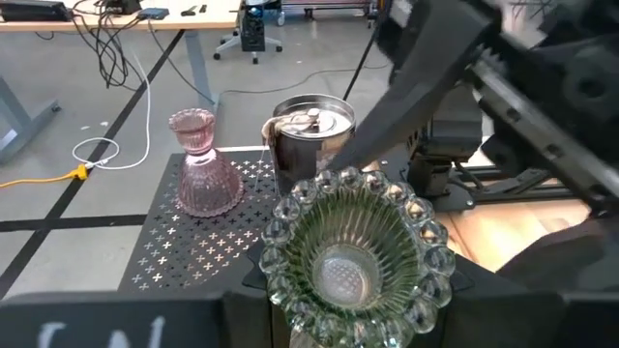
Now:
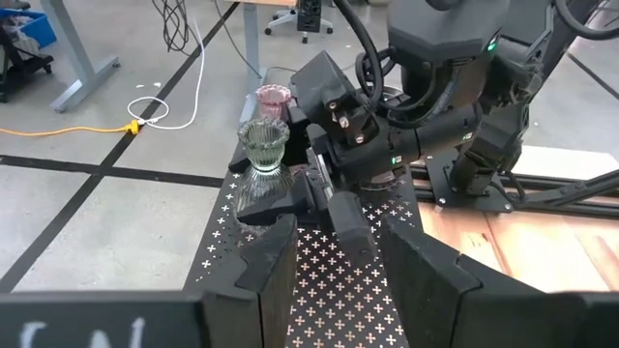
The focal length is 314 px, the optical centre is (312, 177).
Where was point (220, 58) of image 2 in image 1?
[167, 88]
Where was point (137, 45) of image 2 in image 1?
[78, 86]
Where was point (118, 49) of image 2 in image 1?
[56, 92]
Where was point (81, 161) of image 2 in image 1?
[22, 218]
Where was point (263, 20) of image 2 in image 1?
[208, 46]
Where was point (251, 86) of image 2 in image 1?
hidden
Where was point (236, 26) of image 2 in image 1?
[179, 54]
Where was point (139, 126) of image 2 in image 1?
[87, 170]
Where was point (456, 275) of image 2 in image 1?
on the gripper
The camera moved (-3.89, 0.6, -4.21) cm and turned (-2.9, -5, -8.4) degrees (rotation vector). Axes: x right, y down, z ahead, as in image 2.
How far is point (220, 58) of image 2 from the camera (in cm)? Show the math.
Same point in image 1: (167, 88)
Lens distortion: small
Corrected for the turn = (167, 88) rotated by (2.9, 5, 8.4) degrees = (212, 56)
Disparity in x = 212 − 220 = -8 px, too small to triangulate
Depth by eye ≈ 264.2 cm
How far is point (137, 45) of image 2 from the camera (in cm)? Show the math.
Same point in image 1: (78, 86)
Lens distortion: small
Corrected for the turn = (78, 86) rotated by (2.9, 5, 8.4) degrees = (130, 44)
Disparity in x = 130 − 137 = -7 px, too small to triangulate
Depth by eye ≈ 274.1 cm
